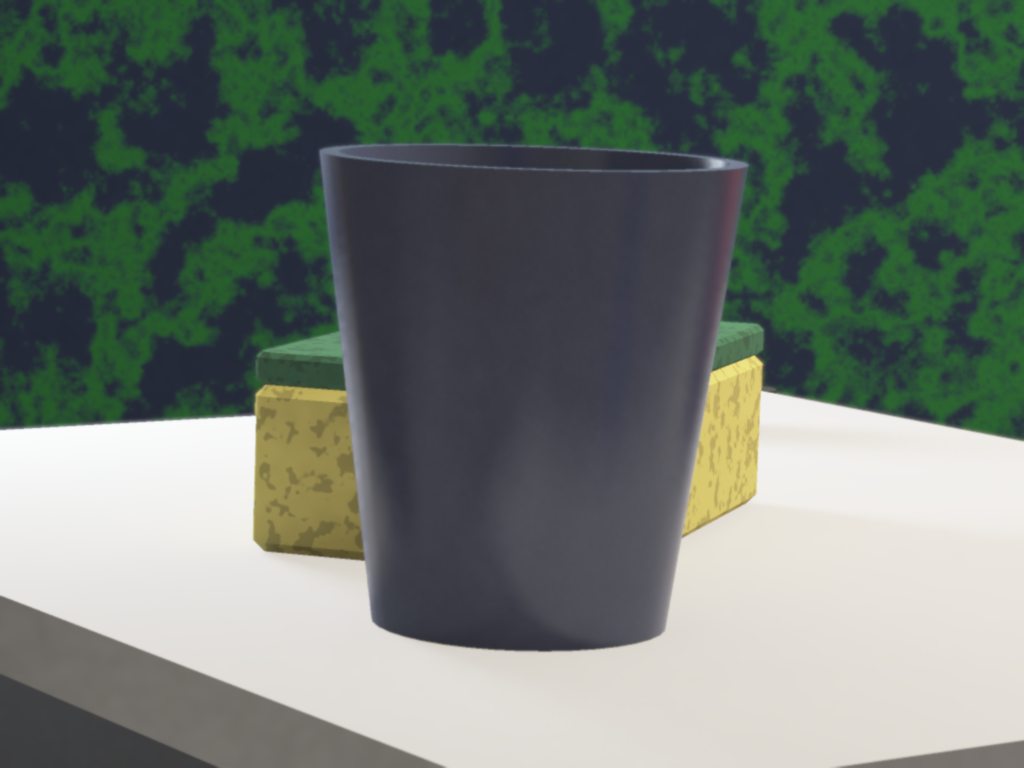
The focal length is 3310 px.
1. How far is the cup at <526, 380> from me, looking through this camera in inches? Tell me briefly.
Looking through the camera, the cup at <526, 380> is about 20.1 in away.
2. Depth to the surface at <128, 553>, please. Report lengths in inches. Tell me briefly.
The surface at <128, 553> has a depth from the camera of 23.5 in.
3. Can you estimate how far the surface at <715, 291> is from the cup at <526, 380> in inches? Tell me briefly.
The estimated distance from the surface at <715, 291> to the cup at <526, 380> is 1.5 in.
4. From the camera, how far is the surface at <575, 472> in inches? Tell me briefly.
The depth of the surface at <575, 472> is 20.3 in.
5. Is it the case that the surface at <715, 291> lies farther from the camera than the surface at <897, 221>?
Nope
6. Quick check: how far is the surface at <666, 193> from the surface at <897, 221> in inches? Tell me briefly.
Between the surface at <666, 193> and the surface at <897, 221>, the distance is 149.6 in.
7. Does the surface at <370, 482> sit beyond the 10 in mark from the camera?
Yep
